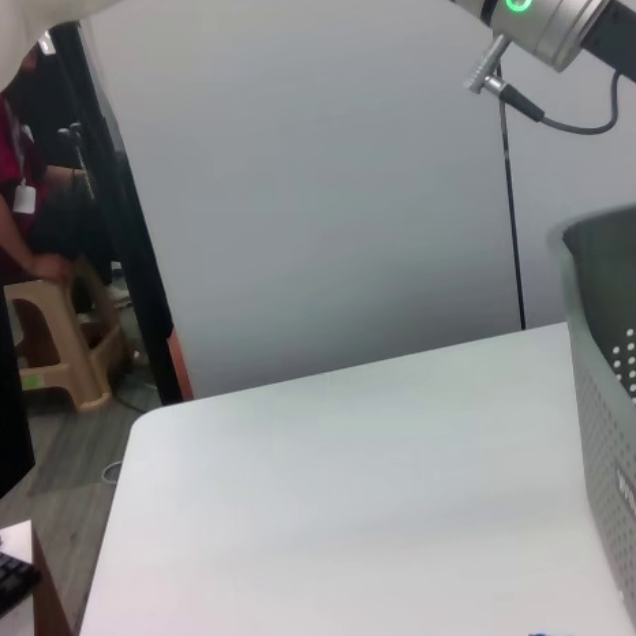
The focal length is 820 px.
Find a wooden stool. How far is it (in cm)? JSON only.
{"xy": [89, 350], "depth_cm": 279.3}
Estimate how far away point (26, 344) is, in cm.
278.6
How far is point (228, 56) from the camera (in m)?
0.827
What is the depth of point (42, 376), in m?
2.695
